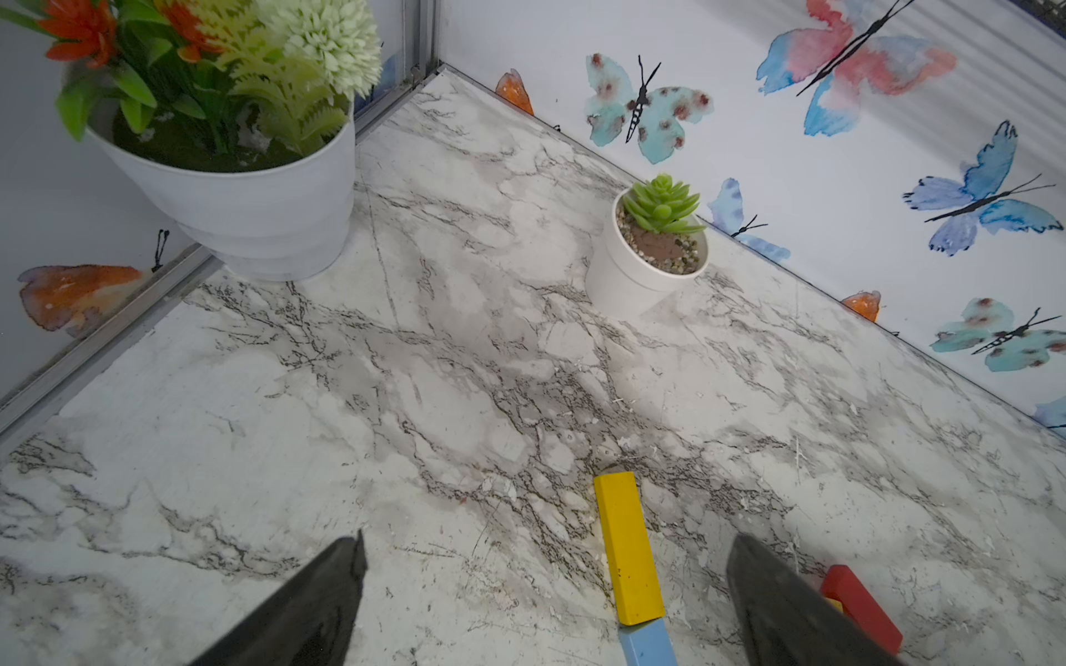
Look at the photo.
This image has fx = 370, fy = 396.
The breadth of the yellow bar at (x=634, y=581) is about 1.3 inches.
